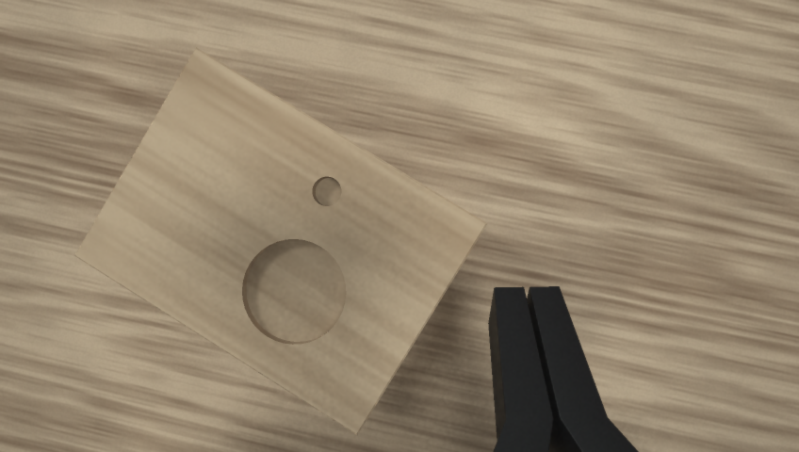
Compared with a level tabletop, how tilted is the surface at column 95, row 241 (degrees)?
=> 0
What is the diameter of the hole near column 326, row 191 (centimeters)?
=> 0.8
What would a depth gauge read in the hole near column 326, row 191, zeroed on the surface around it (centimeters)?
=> 0.4
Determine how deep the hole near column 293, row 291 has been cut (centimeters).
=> 0.4
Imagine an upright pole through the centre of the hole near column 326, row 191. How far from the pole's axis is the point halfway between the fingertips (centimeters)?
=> 5.6
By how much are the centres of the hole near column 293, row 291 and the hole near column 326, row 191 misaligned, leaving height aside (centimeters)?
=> 2.9
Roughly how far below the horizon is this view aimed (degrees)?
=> 86
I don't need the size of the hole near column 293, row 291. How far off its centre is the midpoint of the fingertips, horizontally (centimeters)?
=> 5.8
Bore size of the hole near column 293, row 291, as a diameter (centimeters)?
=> 2.9
